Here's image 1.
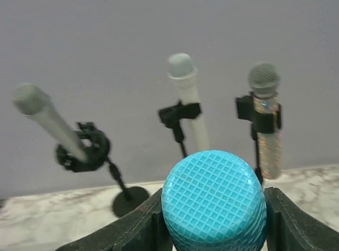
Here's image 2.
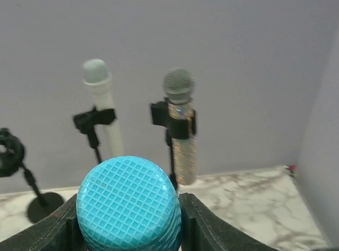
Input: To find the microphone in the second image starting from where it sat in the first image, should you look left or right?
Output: Left.
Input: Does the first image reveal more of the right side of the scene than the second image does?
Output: No.
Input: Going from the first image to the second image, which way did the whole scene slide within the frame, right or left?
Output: Left.
